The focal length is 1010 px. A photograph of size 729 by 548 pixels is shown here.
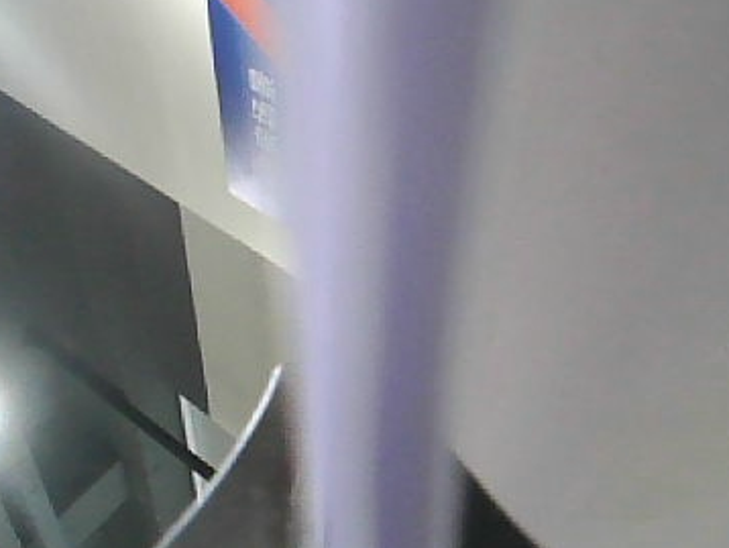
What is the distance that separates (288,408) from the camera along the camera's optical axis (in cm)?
10.7

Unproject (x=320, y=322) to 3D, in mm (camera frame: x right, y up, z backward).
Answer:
(-4, -5, -96)

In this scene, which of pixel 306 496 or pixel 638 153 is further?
pixel 638 153

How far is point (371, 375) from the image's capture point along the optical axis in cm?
11.2

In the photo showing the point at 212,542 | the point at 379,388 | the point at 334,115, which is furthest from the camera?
the point at 334,115

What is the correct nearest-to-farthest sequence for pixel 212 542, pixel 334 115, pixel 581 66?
pixel 212 542 < pixel 334 115 < pixel 581 66

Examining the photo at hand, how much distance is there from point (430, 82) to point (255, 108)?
1.650m

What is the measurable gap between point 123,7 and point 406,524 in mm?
2027

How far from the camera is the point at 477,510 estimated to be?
0.283ft

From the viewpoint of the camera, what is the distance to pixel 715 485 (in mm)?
605

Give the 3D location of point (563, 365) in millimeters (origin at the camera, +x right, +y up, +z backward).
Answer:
(119, -54, -620)

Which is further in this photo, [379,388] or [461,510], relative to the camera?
[379,388]

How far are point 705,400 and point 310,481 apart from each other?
52.5 centimetres

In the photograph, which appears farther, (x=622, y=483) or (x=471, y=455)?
(x=471, y=455)

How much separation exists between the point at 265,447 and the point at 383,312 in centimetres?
7.2

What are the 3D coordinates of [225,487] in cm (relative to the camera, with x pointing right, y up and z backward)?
(-1.2, -1.8, -9.0)

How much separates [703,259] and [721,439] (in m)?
0.110

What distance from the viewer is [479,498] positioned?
9.1 centimetres

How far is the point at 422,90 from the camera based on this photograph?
0.872ft

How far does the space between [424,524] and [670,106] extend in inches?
18.50

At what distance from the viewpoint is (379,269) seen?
19.9cm

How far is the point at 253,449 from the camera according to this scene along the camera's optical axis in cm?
9.6

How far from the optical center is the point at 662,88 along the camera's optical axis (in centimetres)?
51.4
